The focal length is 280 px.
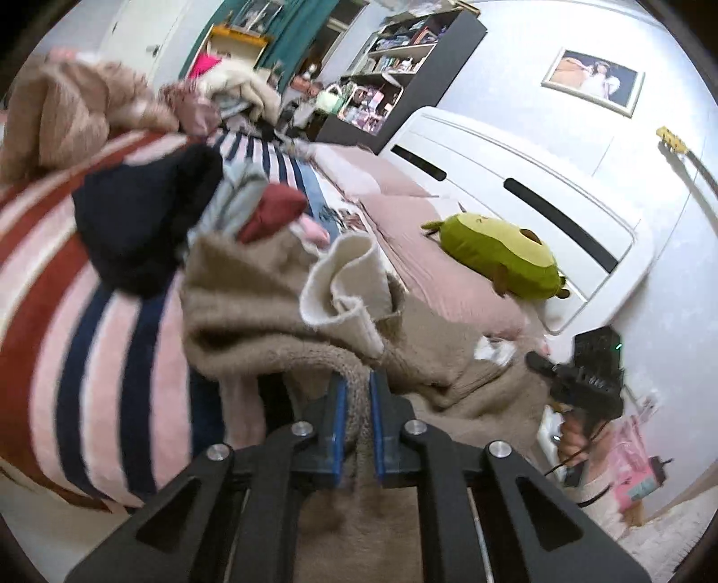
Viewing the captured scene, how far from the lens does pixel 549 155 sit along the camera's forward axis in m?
0.728

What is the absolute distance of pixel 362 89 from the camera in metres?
1.819

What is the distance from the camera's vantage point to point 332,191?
975 mm

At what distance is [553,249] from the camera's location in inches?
27.73

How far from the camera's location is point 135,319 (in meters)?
0.224

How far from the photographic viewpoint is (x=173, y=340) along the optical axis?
239 millimetres

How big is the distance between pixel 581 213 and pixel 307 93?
2.807 meters

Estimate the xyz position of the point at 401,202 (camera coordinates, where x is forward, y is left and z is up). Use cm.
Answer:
(88.7, -14.8, 34.1)

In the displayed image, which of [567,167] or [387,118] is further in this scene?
[387,118]

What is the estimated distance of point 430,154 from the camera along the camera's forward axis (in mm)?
1201

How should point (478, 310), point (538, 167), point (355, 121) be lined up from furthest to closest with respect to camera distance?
point (355, 121), point (538, 167), point (478, 310)

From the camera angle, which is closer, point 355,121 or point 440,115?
point 440,115

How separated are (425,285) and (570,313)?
48.7 cm

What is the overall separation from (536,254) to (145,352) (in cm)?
75.8

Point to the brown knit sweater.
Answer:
[251, 314]

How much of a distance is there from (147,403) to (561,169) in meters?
1.178

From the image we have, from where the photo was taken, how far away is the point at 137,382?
0.599 feet

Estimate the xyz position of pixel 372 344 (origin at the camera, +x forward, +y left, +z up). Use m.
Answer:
(0.142, -0.007, -0.021)
